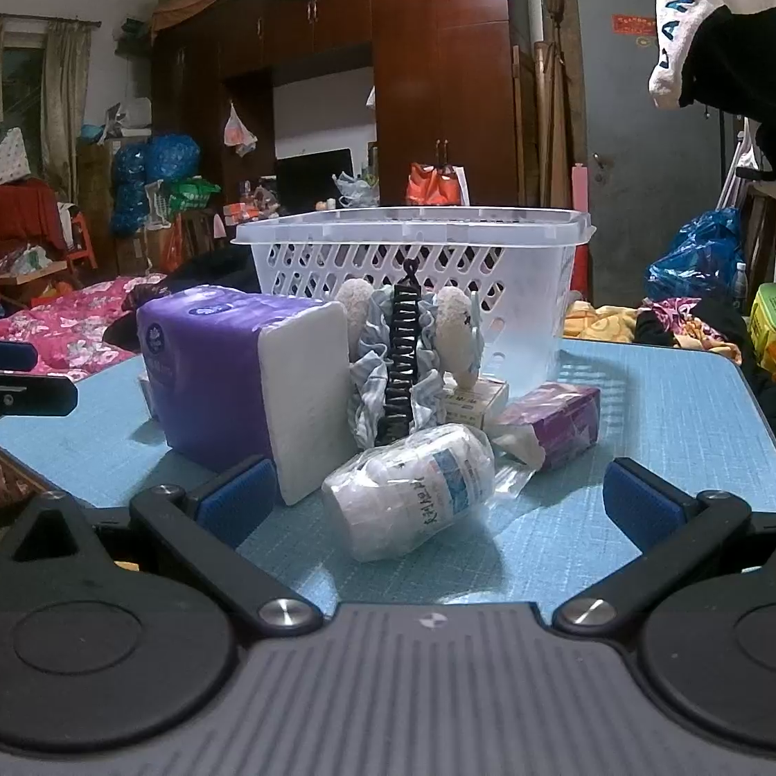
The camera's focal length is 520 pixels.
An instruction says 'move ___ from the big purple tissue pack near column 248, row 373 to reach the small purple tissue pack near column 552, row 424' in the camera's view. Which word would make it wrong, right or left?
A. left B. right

A

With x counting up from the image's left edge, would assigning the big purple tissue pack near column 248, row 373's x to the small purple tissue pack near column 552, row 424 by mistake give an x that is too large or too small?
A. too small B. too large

A

